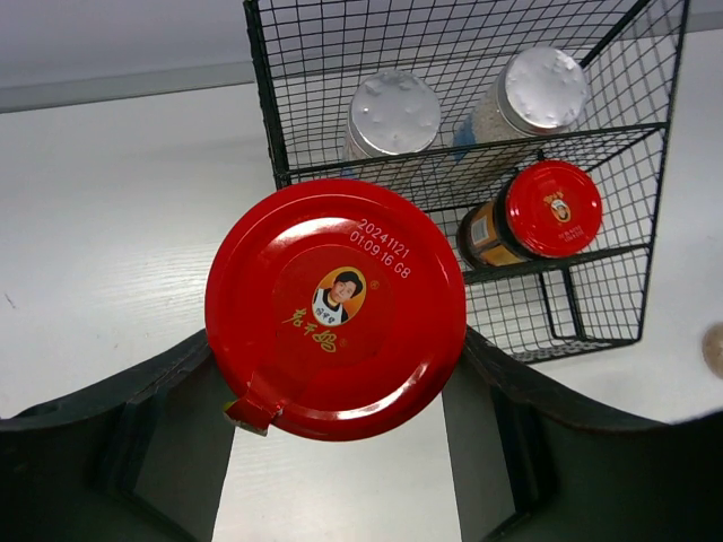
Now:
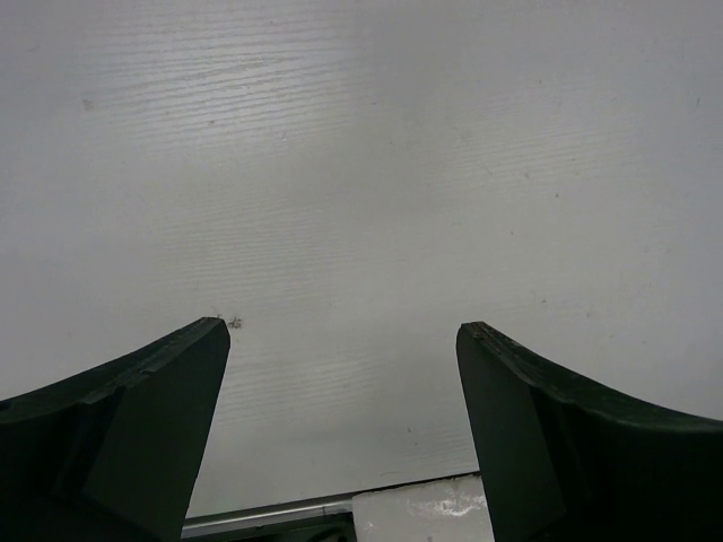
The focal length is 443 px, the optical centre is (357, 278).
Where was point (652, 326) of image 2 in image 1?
out of view
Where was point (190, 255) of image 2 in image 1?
out of view
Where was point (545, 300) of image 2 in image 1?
out of view
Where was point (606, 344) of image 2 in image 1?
out of view
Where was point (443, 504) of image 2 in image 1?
out of view
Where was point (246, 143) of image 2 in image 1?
out of view
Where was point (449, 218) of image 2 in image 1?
out of view
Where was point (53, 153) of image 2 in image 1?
out of view
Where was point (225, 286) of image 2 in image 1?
out of view
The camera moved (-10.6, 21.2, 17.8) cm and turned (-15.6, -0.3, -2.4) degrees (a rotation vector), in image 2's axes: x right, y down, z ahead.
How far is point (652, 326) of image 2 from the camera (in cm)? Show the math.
Same point in image 1: out of view, so can't triangulate
Depth ≈ 31.8 cm
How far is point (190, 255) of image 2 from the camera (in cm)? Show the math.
Same point in image 1: out of view, so can't triangulate
Depth ≈ 28.6 cm
